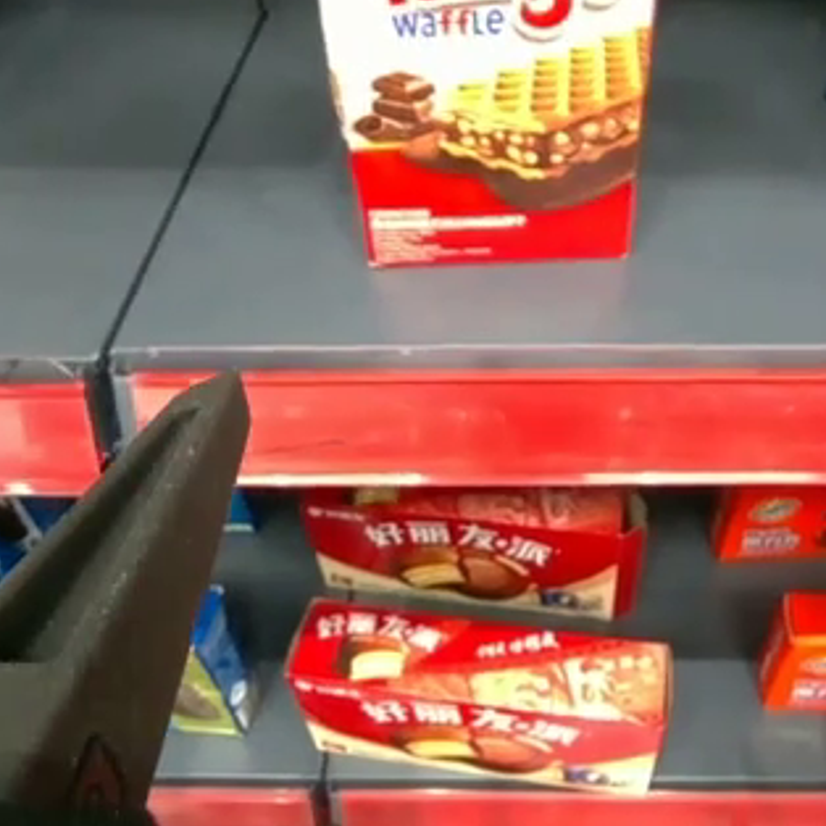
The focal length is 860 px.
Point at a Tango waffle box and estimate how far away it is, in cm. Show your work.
Location: (448, 693)
Opposite edges: (287, 672), (663, 721)
Apparent size = √((663 - 287)² + (721 - 672)²) = 379 px
Physical size ≈ 23.1 cm
Distance from the camera = focal length × physical size / apparent size = 860 × 23.1 / 379 = 52.4 cm
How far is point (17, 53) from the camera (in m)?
0.431
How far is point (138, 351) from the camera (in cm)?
28.6
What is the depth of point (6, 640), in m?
0.078
